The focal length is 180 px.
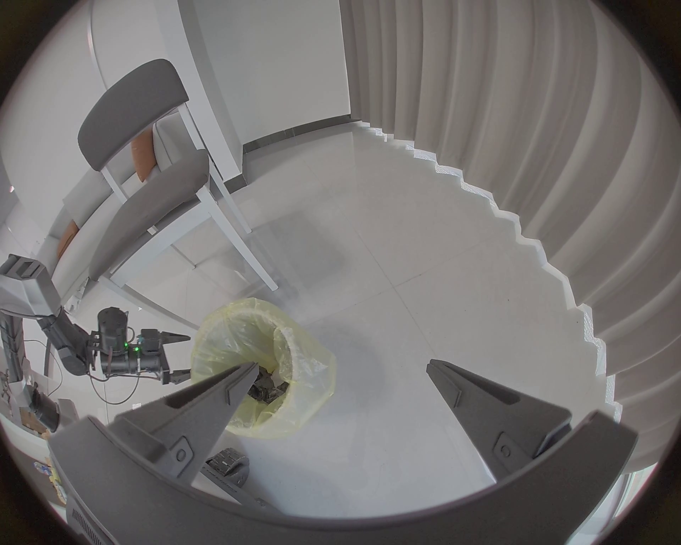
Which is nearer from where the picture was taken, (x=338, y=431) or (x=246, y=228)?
(x=338, y=431)

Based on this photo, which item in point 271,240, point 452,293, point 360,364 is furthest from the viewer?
point 271,240

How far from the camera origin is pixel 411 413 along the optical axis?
15.54 inches

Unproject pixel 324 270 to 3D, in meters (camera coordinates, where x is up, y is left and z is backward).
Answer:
(0.012, 0.057, -0.664)

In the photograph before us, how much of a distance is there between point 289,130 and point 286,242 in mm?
1467

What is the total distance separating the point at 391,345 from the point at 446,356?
16.8cm

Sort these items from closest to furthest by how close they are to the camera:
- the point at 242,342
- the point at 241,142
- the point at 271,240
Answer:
the point at 242,342 < the point at 271,240 < the point at 241,142

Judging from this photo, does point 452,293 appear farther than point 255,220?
No

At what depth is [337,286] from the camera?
0.62 metres

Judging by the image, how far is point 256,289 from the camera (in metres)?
0.65

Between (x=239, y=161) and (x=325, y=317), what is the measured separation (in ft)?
4.09

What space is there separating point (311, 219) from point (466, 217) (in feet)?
2.38

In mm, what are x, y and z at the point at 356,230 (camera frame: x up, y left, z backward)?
(180, -67, -752)

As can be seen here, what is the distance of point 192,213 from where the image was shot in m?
0.31

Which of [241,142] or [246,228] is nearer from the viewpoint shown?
[246,228]

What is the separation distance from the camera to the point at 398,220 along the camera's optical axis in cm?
75.6

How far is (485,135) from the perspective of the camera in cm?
58.3

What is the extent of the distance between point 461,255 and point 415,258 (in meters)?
0.19

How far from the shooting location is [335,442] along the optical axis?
14.80 inches

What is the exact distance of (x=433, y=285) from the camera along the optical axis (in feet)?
1.91

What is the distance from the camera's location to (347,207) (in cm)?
83.7

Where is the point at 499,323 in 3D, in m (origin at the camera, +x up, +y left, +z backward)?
(-0.165, -0.529, -0.478)

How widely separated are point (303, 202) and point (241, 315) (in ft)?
2.35
